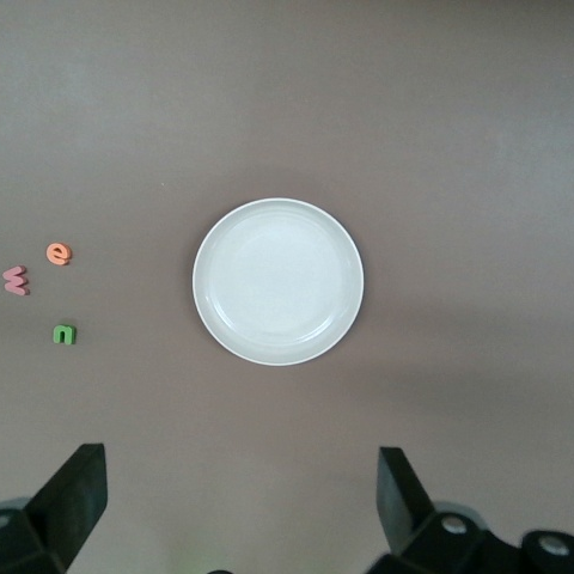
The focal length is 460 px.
Question: I'm curious how wide the beige plate is.
Answer: It measures about 20.0 cm.

